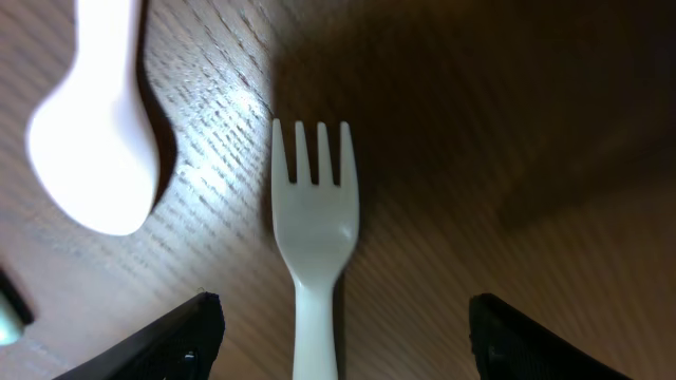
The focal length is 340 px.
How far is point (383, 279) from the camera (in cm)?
12.3
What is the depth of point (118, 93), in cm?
8.7
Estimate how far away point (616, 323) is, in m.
0.131
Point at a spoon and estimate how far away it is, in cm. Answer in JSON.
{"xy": [90, 137], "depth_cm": 9.4}
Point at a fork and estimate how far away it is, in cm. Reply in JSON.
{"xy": [315, 209], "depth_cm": 10.5}
